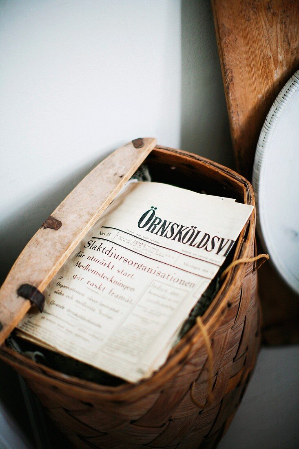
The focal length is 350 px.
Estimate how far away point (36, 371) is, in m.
0.344
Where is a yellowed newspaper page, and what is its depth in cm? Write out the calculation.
Pixel: (137, 277)
Edges: (65, 353), (214, 198)
Size in the image = sqrt((214 - 65)**2 + (353 - 198)**2) = 215 px
Actual size ~ 25.0 cm
Depth = focal length * actual size / size in the image = 350 * 25.0 / 215 = 40.7 cm
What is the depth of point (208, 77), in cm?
55.2
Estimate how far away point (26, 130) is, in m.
0.463
